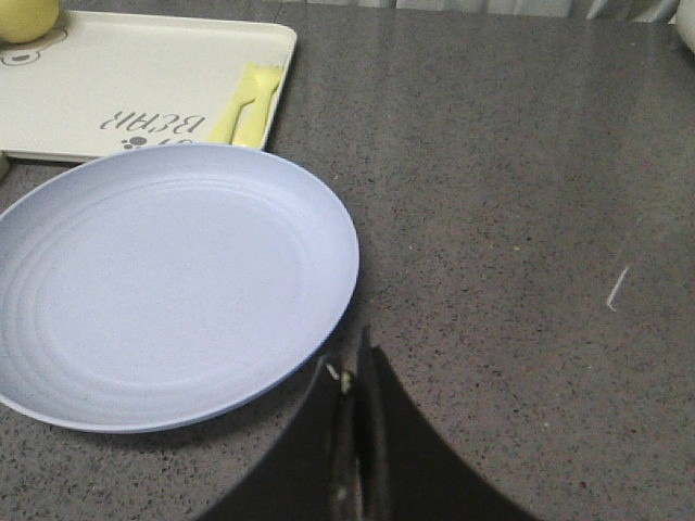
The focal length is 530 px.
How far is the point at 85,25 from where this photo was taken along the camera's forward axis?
588 mm

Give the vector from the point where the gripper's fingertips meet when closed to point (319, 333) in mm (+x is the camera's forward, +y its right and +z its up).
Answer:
(166, -16, -14)

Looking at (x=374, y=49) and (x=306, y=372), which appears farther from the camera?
(x=374, y=49)

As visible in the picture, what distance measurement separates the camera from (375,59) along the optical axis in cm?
56.1

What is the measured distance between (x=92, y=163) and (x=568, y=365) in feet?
1.081

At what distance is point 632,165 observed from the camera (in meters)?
0.441

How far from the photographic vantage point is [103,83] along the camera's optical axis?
50.5 centimetres

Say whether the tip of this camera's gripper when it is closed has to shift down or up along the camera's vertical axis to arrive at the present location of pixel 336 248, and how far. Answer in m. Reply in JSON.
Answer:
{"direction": "up", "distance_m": 0.032}

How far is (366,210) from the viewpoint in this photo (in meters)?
0.393

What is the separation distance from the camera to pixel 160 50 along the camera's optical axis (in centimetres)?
55.4

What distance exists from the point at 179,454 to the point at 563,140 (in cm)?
38.8

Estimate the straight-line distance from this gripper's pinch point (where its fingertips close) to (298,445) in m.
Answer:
0.040

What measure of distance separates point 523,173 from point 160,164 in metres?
0.280

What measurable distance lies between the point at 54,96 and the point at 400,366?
1.322 ft

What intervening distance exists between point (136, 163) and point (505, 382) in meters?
0.284

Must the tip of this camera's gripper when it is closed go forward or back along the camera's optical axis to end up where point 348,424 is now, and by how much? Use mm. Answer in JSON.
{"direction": "back", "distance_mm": 30}

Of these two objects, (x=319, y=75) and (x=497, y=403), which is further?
(x=319, y=75)

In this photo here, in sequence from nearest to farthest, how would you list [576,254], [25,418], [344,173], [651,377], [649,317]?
[25,418] < [651,377] < [649,317] < [576,254] < [344,173]

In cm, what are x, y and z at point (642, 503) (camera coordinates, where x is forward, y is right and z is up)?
(25.2, 14.0, -11.9)

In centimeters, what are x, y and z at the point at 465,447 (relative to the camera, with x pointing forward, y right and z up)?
(26.8, 6.0, -10.0)

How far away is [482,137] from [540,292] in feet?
0.571

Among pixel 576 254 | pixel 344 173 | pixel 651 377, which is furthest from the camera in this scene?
pixel 344 173

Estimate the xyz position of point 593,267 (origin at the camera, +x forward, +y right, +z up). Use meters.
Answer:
(0.359, 0.166, -0.013)

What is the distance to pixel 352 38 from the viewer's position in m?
0.595

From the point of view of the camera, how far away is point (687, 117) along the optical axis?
1.631 feet

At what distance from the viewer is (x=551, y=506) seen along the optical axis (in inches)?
9.84

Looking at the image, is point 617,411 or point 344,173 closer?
point 617,411
